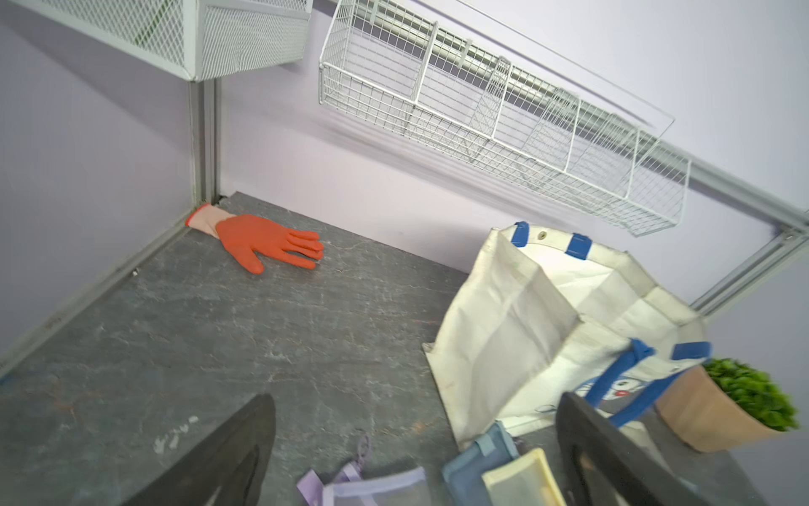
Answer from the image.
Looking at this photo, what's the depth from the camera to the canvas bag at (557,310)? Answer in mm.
approximately 286 mm
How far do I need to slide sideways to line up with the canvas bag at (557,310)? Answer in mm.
right: 153 mm
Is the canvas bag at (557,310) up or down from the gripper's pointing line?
down
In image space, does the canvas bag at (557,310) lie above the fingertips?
yes
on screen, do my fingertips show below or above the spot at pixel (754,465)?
above
